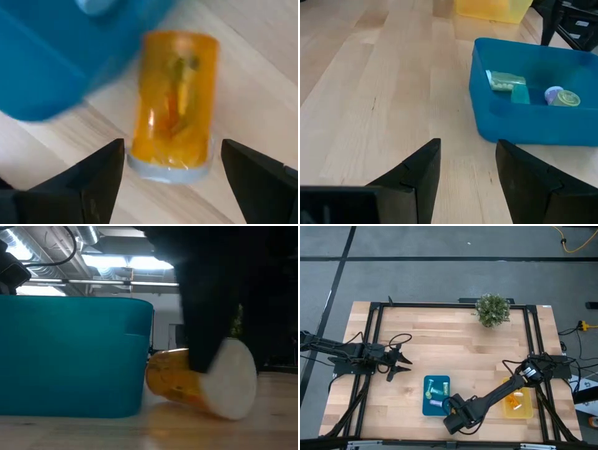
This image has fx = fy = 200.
How far left or right of the fingertips is the orange pill bottle at (x=173, y=106)? Use a full sentence.
Answer: Lining my fingers up with the orange pill bottle at (x=173, y=106) takes a sideways move of 3 mm to the left.
Is the orange pill bottle at (x=173, y=106) higher or lower than the gripper's aim point in the wrist camera, and by what distance? Use a full sentence.
Answer: In the gripper frame, the vertical correction needed to align with the orange pill bottle at (x=173, y=106) is 26 mm up.
